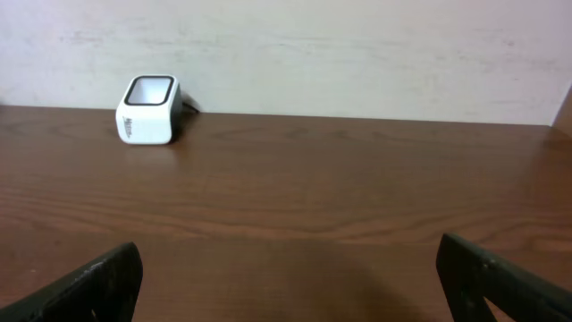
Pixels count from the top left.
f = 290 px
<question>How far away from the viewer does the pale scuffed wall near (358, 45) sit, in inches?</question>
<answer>The pale scuffed wall near (358, 45) sits about 21.1 in away.</answer>
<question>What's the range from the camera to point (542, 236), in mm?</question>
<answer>Close to 333 mm.</answer>
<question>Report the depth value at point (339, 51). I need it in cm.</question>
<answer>Its depth is about 54.3 cm.</answer>
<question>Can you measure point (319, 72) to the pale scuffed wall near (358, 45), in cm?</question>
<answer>It's about 8.6 cm.</answer>
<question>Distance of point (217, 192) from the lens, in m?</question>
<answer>I'd say 0.387 m.</answer>
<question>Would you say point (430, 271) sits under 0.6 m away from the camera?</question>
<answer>yes</answer>
